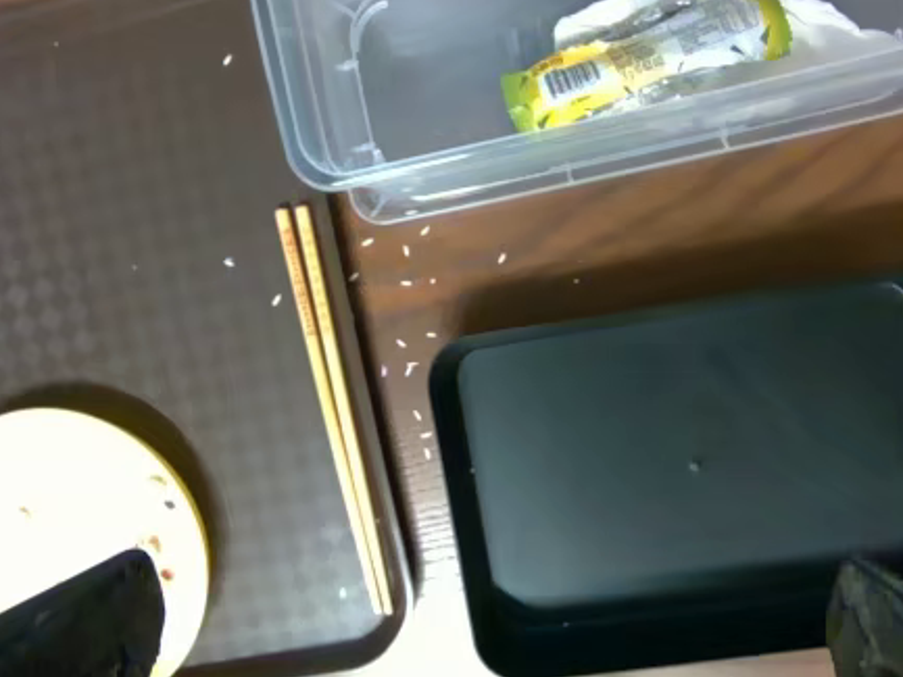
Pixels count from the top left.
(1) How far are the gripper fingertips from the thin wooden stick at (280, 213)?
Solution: 32.9 centimeters
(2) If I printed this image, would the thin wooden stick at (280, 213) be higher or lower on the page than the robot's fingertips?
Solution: higher
